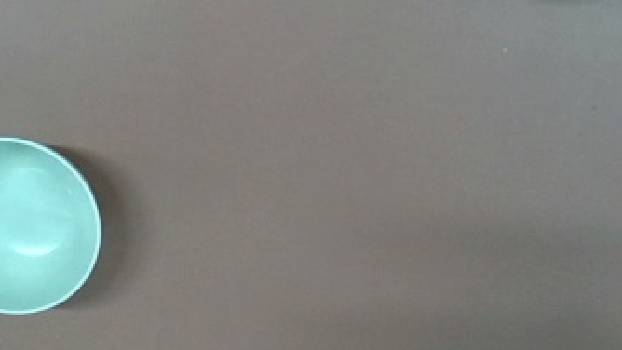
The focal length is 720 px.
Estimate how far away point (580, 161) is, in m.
0.556
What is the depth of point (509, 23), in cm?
53.3
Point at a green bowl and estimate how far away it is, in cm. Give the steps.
Position in the image: (10, 215)
Edges: (9, 138), (9, 313)
Size in pixels = 313 − 138 = 175 px
Real size ≈ 13.5 cm
Depth = focal length × real size / size in pixels = 720 × 13.5 / 175 = 55.5 cm
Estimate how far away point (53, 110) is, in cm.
56.0
